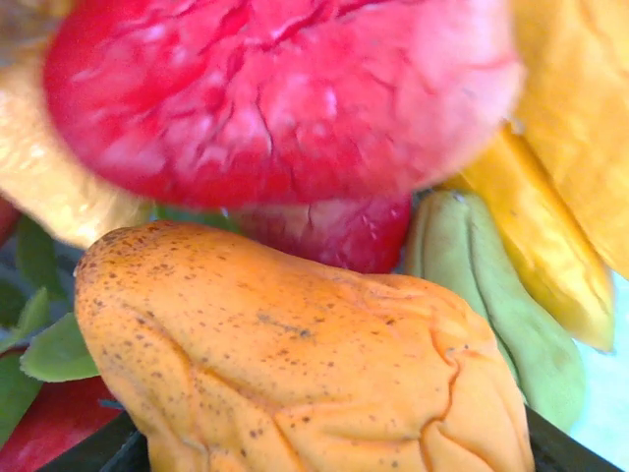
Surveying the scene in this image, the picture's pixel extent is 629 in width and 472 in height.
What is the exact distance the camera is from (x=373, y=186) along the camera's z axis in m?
0.074

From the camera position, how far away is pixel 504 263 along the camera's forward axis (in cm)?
11.4

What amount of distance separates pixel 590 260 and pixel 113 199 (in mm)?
133

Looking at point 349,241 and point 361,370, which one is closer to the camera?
point 361,370

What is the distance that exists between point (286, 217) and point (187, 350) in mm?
45

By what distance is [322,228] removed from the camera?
0.105 meters

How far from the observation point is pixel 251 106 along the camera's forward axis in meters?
0.066

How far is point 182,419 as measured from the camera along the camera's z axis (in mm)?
62

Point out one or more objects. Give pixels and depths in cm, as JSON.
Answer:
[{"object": "red fruit", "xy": [276, 98], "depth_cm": 6.5}, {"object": "speckled orange fruit", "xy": [296, 355], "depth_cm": 6.3}]

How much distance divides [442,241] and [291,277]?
0.057m

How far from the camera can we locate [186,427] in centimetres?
6.2

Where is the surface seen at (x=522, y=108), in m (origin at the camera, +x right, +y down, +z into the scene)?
(0.051, -0.032, 0.095)

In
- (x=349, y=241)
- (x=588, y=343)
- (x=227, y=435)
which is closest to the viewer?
(x=227, y=435)

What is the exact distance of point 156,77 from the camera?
2.54 inches

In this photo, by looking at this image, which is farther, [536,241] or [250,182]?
[536,241]

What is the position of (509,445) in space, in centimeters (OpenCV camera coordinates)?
(3.0, 3.3, 6.0)

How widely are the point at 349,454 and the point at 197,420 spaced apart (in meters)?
0.025

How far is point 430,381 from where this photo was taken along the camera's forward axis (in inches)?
2.44
